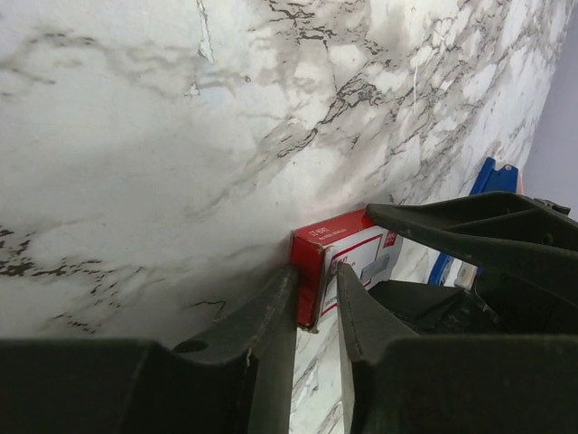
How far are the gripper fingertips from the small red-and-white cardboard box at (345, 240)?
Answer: Approx. 1.7 centimetres
